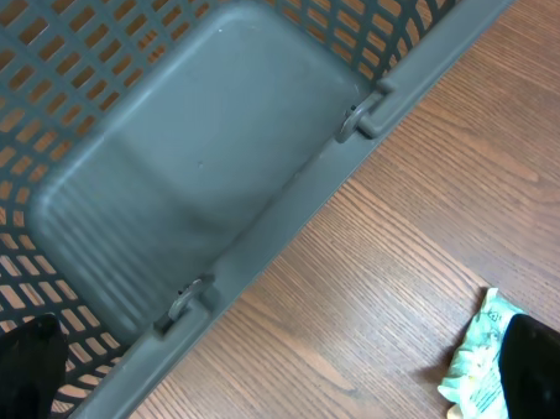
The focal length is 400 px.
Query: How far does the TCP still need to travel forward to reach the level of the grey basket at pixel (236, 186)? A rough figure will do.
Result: Roughly 32 cm.
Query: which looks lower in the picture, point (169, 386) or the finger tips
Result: In the picture, point (169, 386) appears lower than the finger tips.
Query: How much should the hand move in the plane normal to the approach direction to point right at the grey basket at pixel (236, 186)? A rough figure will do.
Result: Move the gripper 3 cm left and 10 cm down.
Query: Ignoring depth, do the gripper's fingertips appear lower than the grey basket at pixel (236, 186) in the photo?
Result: Yes.
